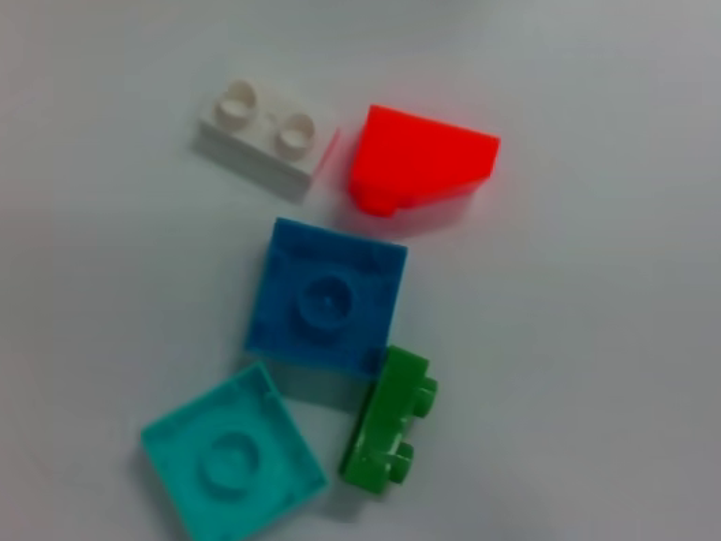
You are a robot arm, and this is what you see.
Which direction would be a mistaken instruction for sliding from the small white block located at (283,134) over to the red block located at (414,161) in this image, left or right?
left

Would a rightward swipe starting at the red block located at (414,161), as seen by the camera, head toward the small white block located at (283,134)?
no

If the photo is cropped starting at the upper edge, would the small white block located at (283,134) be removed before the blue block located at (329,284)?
yes

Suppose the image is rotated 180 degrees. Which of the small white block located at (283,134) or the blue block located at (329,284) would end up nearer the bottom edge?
the small white block

